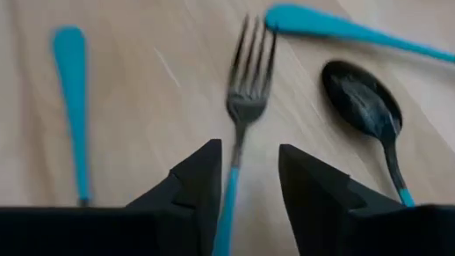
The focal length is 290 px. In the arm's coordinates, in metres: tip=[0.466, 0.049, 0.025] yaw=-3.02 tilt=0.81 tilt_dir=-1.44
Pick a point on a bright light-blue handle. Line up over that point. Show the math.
Bright light-blue handle: at (222, 241)
Where the gripper would land: (248, 166)
Gap right in the picture ≈ -0.012 m
Gap up in the picture ≈ -0.033 m
Picture right, in the arm's axes = (cos(yaw), sin(yaw)) = (cos(-3.02), sin(-3.02)) = (-0.993, -0.121)
Picture up, in the arm's axes = (-sin(yaw), cos(yaw)) = (0.121, -0.993)
Move = gap right × picture right + gap up × picture up = -0.012 × (-0.993, -0.121) + (-0.033) × (0.121, -0.993) = (0.008, 0.034) m
Goal = tip + move = (0.466, 0.049) + (0.008, 0.034) = (0.474, 0.083) m
Distance to move = √(0.008² + 0.034²) = 0.035 m
Lined up before the move (within 0.02 m)? 0.035 ≥ 0.02, so no
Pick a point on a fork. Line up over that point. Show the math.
Fork: at (250, 79)
Where the gripper would land: (248, 166)
Gap right in the picture ≈ 0.002 m
Gap up in the picture ≈ 0.046 m
Picture right, in the arm's axes = (cos(yaw), sin(yaw)) = (cos(-3.02), sin(-3.02)) = (-0.993, -0.121)
Picture up, in the arm's axes = (-sin(yaw), cos(yaw)) = (0.121, -0.993)
Move = gap right × picture right + gap up × picture up = 0.002 × (-0.993, -0.121) + 0.046 × (0.121, -0.993) = (0.004, -0.046) m
Goal = tip + move = (0.466, 0.049) + (0.004, -0.046) = (0.470, 0.003) m
Distance to move = √(0.004² + (-0.046)²) = 0.046 m
Lined up before the move (within 0.02 m)? 0.046 ≥ 0.02, so no
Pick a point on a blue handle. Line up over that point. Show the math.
Blue handle: at (68, 40)
Where the gripper would land: (248, 166)
Gap right in the picture ≈ -0.101 m
Gap up in the picture ≈ 0.068 m
Picture right, in the arm's axes = (cos(yaw), sin(yaw)) = (cos(-3.02), sin(-3.02)) = (-0.993, -0.121)
Picture up, in the arm's axes = (-sin(yaw), cos(yaw)) = (0.121, -0.993)
Move = gap right × picture right + gap up × picture up = -0.101 × (-0.993, -0.121) + 0.068 × (0.121, -0.993) = (0.109, -0.055) m
Goal = tip + move = (0.466, 0.049) + (0.109, -0.055) = (0.575, -0.006) m
Distance to move = √(0.109² + (-0.055)²) = 0.122 m
Lined up before the move (within 0.02 m)? 0.122 ≥ 0.02, so no
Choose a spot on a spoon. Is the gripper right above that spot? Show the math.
Spoon: at (365, 105)
Where the gripper would land: (248, 166)
Gap right in the picture ≈ 0.058 m
Gap up in the picture ≈ 0.028 m
Picture right, in the arm's axes = (cos(yaw), sin(yaw)) = (cos(-3.02), sin(-3.02)) = (-0.993, -0.121)
Picture up, in the arm's axes = (-sin(yaw), cos(yaw)) = (0.121, -0.993)
Move = gap right × picture right + gap up × picture up = 0.058 × (-0.993, -0.121) + 0.028 × (0.121, -0.993) = (-0.054, -0.035) m
Goal = tip + move = (0.466, 0.049) + (-0.054, -0.035) = (0.412, 0.014) m
Distance to move = √((-0.054)² + (-0.035)²) = 0.064 m
Lined up (within 0.02 m)? 0.064 ≥ 0.02, so no
